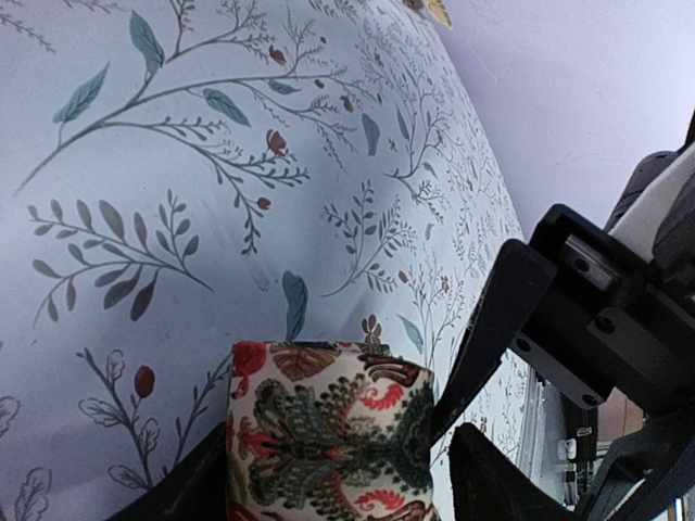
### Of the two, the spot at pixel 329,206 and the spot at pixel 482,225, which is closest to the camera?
the spot at pixel 329,206

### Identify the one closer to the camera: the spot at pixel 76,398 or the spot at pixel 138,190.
the spot at pixel 76,398

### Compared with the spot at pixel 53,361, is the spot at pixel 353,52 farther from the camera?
yep

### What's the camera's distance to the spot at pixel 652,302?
9 cm

